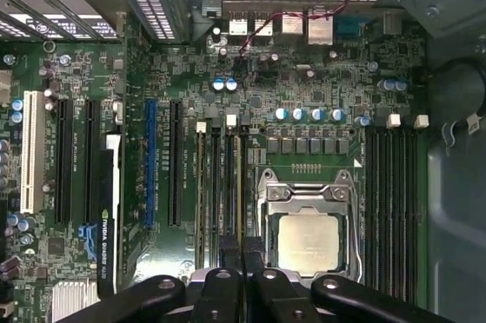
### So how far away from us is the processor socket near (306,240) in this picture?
245 mm

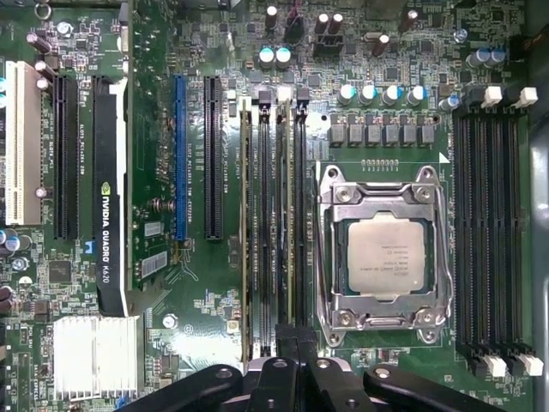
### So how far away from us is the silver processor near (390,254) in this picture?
189 mm

